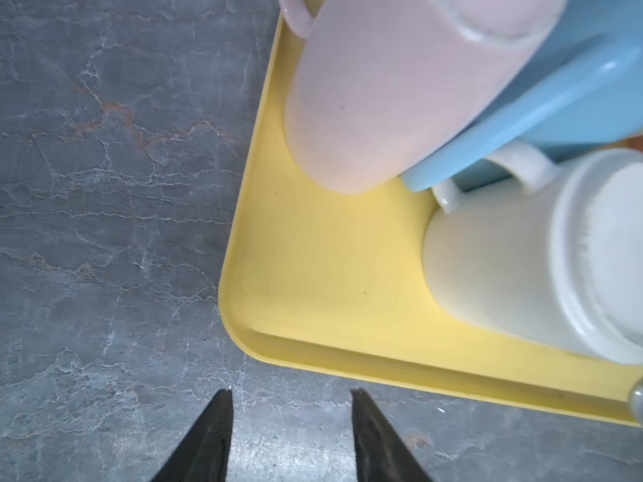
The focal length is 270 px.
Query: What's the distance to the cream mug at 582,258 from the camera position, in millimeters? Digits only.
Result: 114
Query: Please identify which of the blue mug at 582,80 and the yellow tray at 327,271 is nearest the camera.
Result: blue mug
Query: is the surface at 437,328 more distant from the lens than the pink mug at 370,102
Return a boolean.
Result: True
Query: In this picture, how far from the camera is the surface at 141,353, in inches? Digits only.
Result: 5.4
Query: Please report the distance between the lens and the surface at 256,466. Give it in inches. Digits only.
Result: 5.9
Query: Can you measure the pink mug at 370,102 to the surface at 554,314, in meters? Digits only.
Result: 0.105
